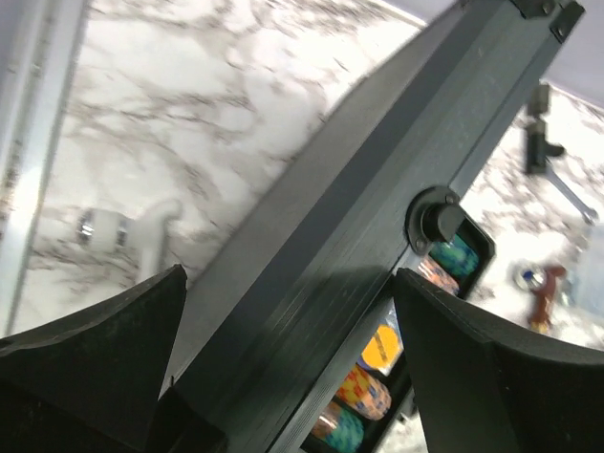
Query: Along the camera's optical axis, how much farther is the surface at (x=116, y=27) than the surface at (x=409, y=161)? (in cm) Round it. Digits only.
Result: 22
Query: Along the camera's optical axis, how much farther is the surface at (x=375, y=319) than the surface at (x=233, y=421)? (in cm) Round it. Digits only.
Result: 2
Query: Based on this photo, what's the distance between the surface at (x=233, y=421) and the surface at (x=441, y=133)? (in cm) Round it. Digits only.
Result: 13
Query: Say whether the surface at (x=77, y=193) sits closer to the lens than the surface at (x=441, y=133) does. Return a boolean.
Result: false
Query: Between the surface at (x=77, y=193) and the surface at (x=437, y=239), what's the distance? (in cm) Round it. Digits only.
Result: 33
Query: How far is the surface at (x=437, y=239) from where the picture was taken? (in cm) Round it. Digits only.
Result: 14
